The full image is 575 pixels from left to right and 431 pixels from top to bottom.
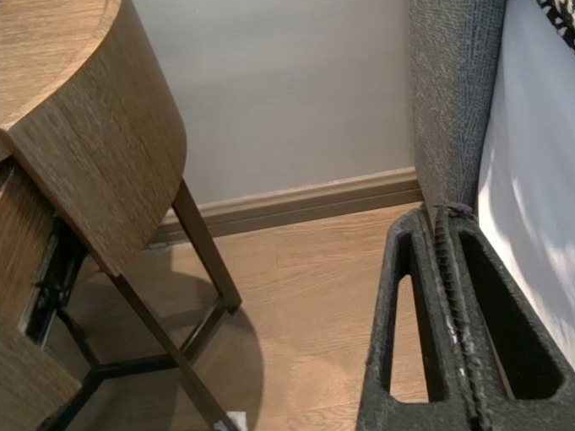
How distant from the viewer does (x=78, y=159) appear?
38.3cm

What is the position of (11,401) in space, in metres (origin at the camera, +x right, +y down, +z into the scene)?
(-0.167, 0.114, 0.347)

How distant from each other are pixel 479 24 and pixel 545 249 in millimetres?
170

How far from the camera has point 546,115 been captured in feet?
1.04

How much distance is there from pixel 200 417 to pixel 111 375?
0.505ft

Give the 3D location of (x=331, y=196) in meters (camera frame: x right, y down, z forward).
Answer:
(0.092, -0.037, 1.078)

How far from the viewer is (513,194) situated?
413mm

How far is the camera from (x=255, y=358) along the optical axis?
93.1 centimetres

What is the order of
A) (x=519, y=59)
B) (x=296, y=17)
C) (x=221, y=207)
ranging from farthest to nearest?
(x=221, y=207) → (x=296, y=17) → (x=519, y=59)

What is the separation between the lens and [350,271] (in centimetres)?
101.6

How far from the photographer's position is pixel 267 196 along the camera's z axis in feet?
3.52

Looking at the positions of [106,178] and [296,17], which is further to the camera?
[296,17]

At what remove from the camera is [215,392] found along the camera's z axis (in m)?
0.90

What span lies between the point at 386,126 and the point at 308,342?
0.39 metres

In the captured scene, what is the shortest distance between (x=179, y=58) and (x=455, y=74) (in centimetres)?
45.4

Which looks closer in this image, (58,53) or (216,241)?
(58,53)

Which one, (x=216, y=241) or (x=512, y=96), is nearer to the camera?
(x=512, y=96)

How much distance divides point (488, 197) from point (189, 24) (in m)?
0.46

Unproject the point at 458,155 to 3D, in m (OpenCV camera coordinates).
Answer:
(0.173, -0.060, 0.532)

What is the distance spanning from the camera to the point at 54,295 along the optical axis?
1.327ft

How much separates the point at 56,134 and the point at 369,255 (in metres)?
0.75

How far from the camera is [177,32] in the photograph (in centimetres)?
74.2

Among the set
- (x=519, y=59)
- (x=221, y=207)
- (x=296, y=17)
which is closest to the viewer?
(x=519, y=59)
